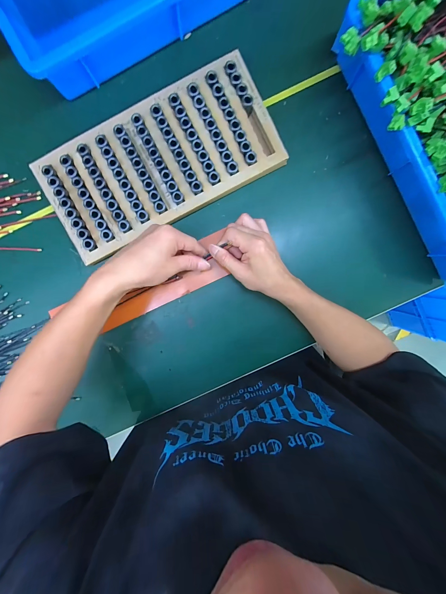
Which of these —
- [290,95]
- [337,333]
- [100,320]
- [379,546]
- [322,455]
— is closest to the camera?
[379,546]

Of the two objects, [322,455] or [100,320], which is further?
[100,320]

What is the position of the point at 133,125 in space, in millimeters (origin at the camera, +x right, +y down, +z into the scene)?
(-135, -258, 358)

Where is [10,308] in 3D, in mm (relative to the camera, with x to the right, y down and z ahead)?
(-354, 19, 397)

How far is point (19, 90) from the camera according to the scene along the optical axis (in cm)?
37.1

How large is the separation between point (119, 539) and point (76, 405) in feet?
0.847

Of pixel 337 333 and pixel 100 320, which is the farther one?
pixel 337 333

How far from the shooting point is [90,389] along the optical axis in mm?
413

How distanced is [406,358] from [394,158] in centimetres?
28.9

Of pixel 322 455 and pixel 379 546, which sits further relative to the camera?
pixel 322 455

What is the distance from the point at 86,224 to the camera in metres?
0.371

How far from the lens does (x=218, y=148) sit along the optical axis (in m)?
0.357

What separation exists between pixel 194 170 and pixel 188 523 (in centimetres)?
41.8

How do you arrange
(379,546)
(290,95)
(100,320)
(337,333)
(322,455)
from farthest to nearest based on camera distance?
(290,95)
(337,333)
(100,320)
(322,455)
(379,546)

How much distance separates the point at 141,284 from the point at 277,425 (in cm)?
23.2

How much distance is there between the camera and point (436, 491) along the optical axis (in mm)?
184

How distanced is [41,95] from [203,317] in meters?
0.430

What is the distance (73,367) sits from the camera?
0.293 metres

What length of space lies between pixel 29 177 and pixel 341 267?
54.6 cm

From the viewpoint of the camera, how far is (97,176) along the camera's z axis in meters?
0.359

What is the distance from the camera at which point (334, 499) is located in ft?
0.623

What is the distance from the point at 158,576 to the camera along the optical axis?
17.7 centimetres

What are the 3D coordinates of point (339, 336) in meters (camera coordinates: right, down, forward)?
(0.168, 0.057, 0.342)
